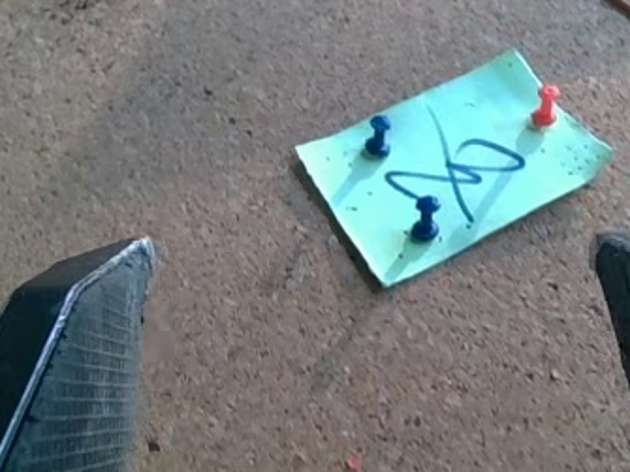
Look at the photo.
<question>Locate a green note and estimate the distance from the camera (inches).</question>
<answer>(454, 164), 8.7 in</answer>
